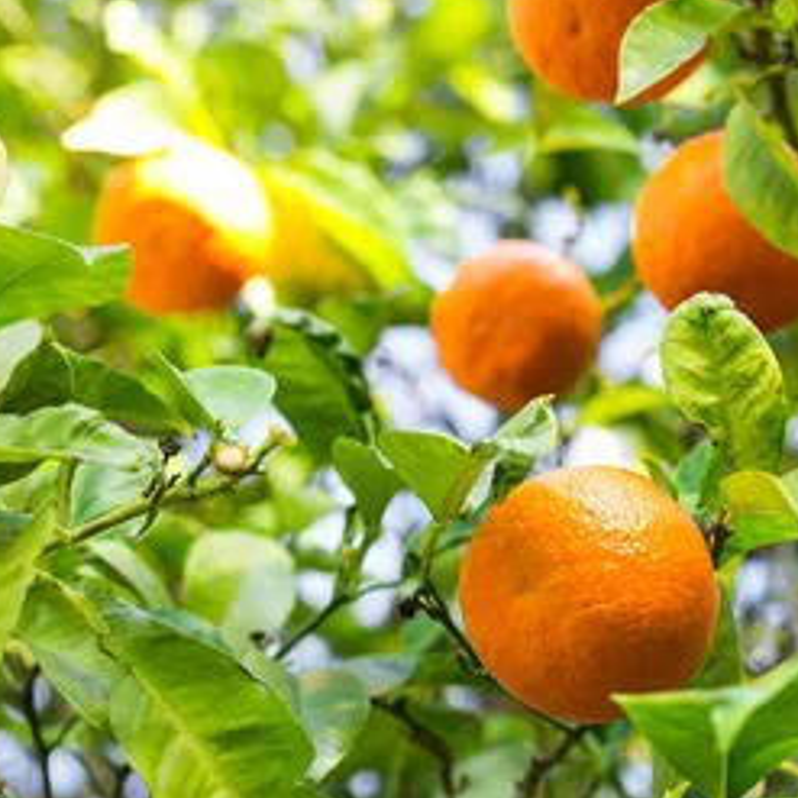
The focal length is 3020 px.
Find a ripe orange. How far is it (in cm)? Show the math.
Position in the image: (589, 592)
Edge pixels: (463, 605), (712, 576)
Apparent size = sqrt((712 - 463)**2 + (605 - 576)**2) = 251 px
Physical size ~ 6.7 cm
Distance from the camera = focal length * physical size / apparent size = 3020 * 6.7 / 251 = 80.6 cm
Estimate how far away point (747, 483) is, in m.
0.82
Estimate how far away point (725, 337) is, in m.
0.82
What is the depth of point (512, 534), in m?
0.82
